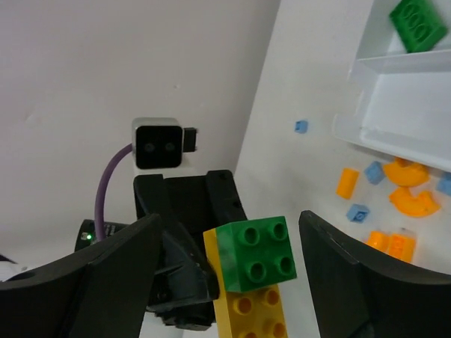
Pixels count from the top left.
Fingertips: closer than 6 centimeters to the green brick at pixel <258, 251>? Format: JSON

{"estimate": true}

